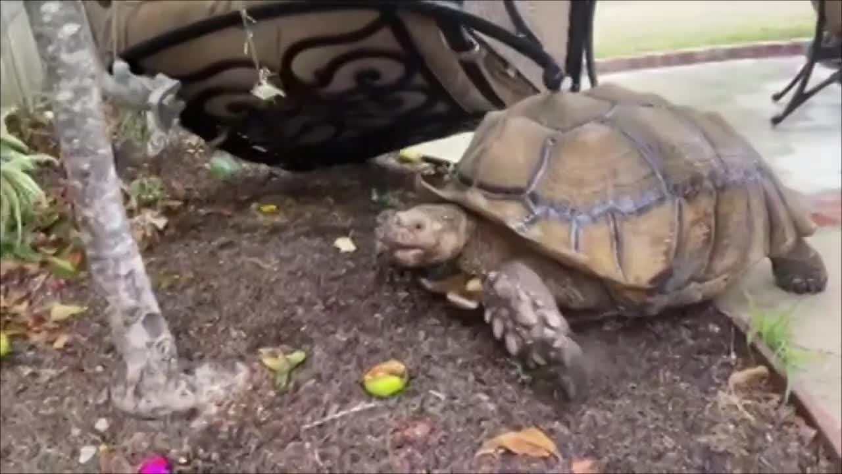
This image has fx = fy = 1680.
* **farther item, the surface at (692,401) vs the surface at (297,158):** The surface at (297,158)
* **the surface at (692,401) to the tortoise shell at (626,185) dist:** 0.32 metres
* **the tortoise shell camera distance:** 2.41 metres
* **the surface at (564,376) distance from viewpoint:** 2.27 metres
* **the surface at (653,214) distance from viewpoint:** 2.41 metres
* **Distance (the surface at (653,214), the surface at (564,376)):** 0.29 metres
